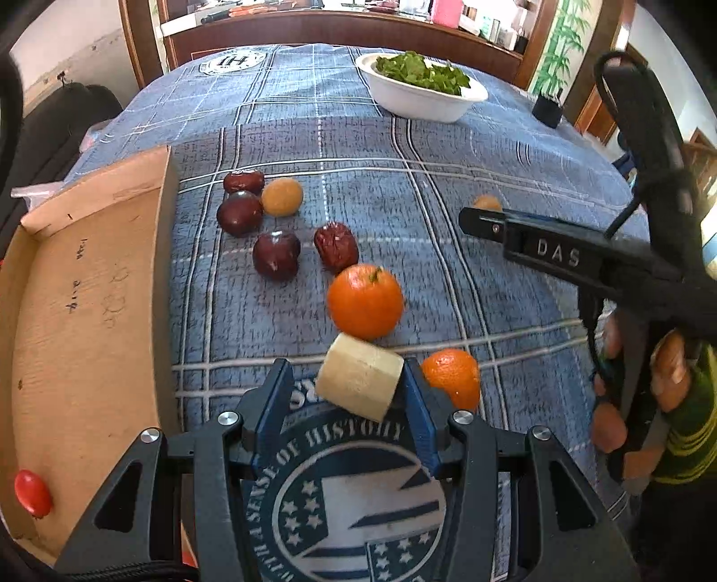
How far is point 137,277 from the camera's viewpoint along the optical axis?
0.14m

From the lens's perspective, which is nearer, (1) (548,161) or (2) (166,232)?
(2) (166,232)

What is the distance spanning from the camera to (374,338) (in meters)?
0.13

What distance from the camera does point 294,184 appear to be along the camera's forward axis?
161mm

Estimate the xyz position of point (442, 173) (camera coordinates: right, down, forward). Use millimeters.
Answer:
(82, -101, 206)

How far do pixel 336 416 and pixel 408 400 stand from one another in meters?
0.04

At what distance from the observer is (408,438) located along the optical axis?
0.12 m

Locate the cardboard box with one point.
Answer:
[90, 291]

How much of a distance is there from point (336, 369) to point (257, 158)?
18.4 cm

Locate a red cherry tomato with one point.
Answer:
(32,492)

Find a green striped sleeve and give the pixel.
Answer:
[685, 430]

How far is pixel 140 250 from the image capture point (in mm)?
151

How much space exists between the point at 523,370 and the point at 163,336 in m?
0.20

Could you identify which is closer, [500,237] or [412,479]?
[412,479]

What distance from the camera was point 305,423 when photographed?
0.12 m

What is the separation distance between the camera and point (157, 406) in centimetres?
8.3

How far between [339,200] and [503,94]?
0.46m

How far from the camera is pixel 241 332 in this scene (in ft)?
0.44

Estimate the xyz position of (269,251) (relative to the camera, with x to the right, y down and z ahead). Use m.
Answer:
(-0.038, -0.021, 0.136)
